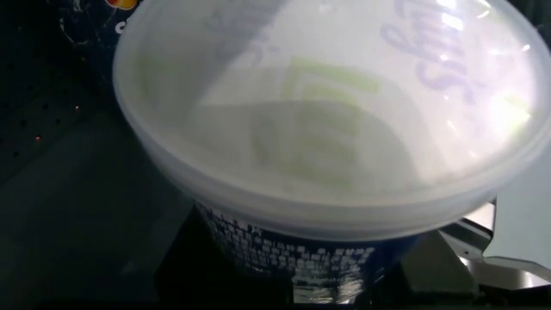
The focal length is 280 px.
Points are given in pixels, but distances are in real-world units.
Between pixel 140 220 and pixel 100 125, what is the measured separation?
13.6 centimetres

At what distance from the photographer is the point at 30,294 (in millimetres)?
240

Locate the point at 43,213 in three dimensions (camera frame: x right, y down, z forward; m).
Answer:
(-0.227, 0.053, 0.276)

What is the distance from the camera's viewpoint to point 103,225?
0.28m

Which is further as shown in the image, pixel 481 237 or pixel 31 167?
pixel 481 237

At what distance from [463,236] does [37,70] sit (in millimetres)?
622

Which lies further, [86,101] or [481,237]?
[481,237]

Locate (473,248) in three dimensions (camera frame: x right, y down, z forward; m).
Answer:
(0.334, 0.149, 0.469)

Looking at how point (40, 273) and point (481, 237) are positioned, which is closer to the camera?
point (40, 273)

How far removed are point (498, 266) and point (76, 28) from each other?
621 mm

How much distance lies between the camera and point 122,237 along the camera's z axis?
0.27m

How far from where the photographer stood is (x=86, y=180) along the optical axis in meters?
0.30

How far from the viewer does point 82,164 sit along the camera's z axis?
12.07 inches

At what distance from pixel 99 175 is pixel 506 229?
0.61 meters

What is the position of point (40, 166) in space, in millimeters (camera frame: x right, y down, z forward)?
(-249, 7, 299)

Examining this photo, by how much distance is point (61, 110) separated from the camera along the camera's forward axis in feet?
1.00

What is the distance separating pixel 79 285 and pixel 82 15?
22.9 cm

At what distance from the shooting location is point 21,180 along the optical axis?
288 mm

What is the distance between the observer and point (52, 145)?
0.31 meters

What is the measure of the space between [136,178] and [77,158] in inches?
2.83

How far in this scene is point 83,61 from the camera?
0.907ft
